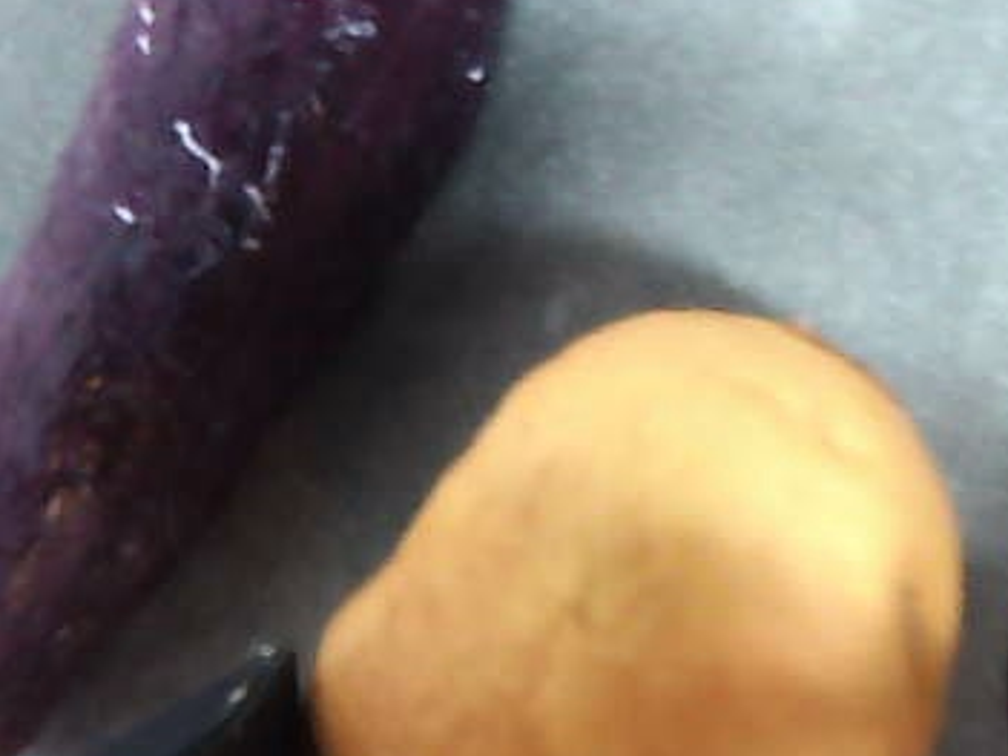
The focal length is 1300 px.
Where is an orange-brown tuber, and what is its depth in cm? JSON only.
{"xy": [621, 685], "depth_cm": 11.2}
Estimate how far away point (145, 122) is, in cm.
16.6
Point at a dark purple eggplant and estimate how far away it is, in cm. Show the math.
Position in the image: (182, 283)
Opposite edges: (4, 276), (263, 424)
Size in pixels = √((263 - 4)² + (424 - 276)²) = 298 px
Actual size ≈ 3.9 cm
Depth = focal length · actual size / size in pixels = 1300 · 3.9 / 298 = 17.0 cm
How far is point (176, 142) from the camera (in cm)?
16.4
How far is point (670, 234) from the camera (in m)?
0.18
